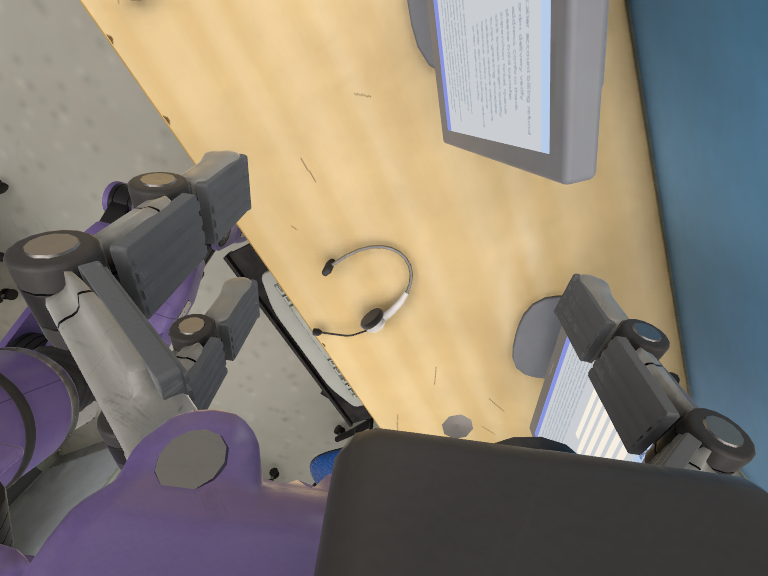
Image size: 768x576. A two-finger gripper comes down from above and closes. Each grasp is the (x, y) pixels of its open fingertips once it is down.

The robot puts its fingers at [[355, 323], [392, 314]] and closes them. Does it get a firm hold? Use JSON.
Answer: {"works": false, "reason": "off_balance"}

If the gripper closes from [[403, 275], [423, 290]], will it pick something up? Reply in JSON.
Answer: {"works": false, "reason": "slips"}

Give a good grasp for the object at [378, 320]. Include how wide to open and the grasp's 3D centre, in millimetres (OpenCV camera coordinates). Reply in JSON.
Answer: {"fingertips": [[380, 298], [410, 305]], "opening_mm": 59, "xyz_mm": [23, 27, 716]}

